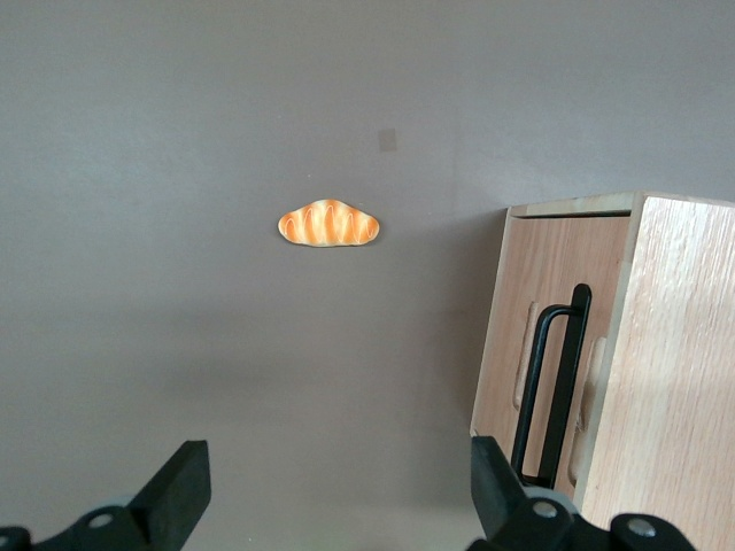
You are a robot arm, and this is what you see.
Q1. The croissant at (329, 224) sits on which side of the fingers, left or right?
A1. left

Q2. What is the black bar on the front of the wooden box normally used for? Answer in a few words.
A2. Pulling it open

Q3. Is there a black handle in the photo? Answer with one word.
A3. Yes

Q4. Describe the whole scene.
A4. A bread-shaped item with orange and cream stripes lies on a plain grey surface. To the right is a light wooden box with a handle on its front. Two black gripper fingers reach in from the bottom of the view.

